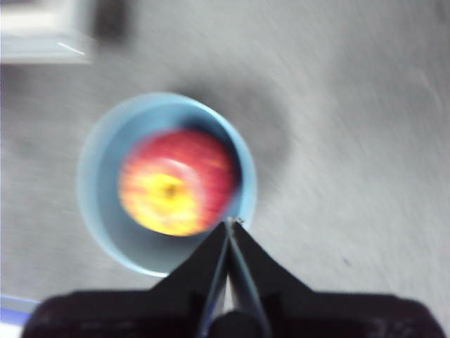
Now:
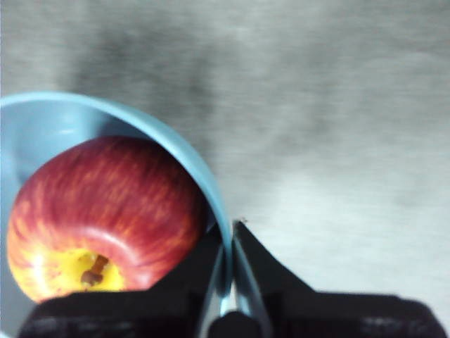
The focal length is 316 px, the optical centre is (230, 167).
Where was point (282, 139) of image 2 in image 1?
[287, 134]
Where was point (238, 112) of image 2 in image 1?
[261, 117]
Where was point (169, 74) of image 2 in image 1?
[222, 95]
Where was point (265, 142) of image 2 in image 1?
[276, 136]
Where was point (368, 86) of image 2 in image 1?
[337, 103]
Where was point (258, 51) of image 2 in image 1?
[275, 83]
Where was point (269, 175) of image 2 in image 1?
[278, 158]
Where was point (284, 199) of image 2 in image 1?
[287, 174]
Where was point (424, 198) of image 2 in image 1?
[375, 173]
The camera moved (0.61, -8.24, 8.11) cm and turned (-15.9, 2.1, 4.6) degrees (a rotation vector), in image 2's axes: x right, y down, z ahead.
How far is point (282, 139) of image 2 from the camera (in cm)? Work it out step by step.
Same point in image 1: (287, 134)
Lens distortion: small
Without the rotation = (287, 134) rotated by (15.9, -2.1, -4.6) degrees = (272, 36)
Shift in y = 36 - 139 = -103 px
Pixels from centre = 36 - 167 = -131 px
Depth = (focal length * move down - pixels from centre * move ahead) / shift = (316 * (-8.24) - (-131) * 8.11) / (-103) = (-2603.84 - (-1062.41)) / (-103) = -1541.43 / (-103) = 15.0 cm
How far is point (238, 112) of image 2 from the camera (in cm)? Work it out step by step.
Same point in image 1: (261, 117)
Lens distortion: small
Without the rotation = (261, 117) rotated by (15.9, -2.1, -4.6) degrees = (243, 19)
Shift in y = 19 - 112 = -93 px
Pixels from centre = 19 - 167 = -148 px
Depth = (focal length * move down - pixels from centre * move ahead) / shift = (316 * (-8.24) - (-148) * 8.11) / (-93) = (-2603.84 - (-1200.28)) / (-93) = -1403.56 / (-93) = 15.1 cm
